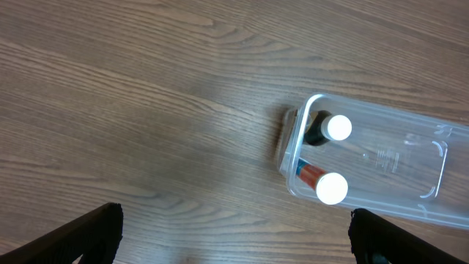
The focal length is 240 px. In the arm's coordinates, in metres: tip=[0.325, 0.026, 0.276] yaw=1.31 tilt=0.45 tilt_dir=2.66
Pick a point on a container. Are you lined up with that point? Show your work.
Container: pixel (399, 160)
Spot straight below the gripper: (215, 151)
Gap right in the image ≈ 0.315 m
Gap up in the image ≈ -0.014 m
Image right, in the arm's axes = (cos(yaw), sin(yaw)) = (cos(1.31), sin(1.31)) = (0.258, 0.966)
Image up, in the arm's axes = (-sin(yaw), cos(yaw)) = (-0.966, 0.258)
Move = gap right · image right + gap up · image up = 0.315 · (0.258, 0.966) + (-0.014) · (-0.966, 0.258) = (0.095, 0.301) m
New position = tip + move = (0.325, 0.026) + (0.095, 0.301) = (0.420, 0.327) m
Distance to move = √(0.095² + 0.301²) = 0.316 m
Lined up (within 0.02 m)? 0.316 ≥ 0.02, so no
